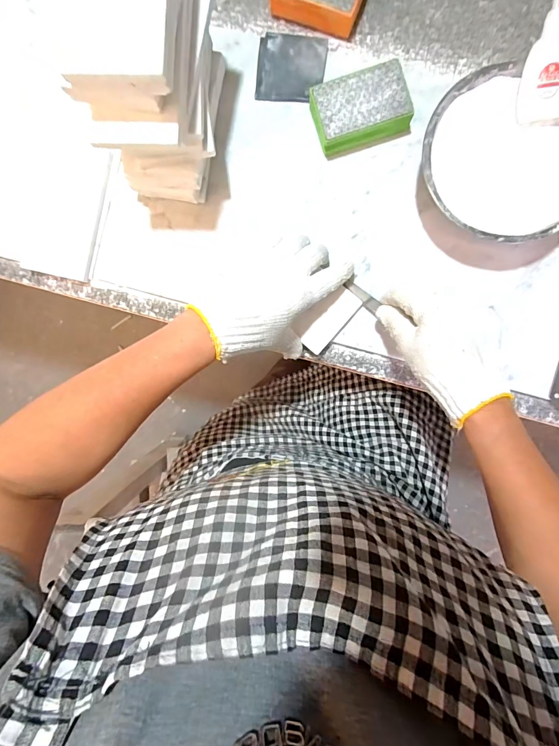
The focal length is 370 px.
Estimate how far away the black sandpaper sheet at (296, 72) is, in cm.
40.6
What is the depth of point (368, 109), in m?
0.373
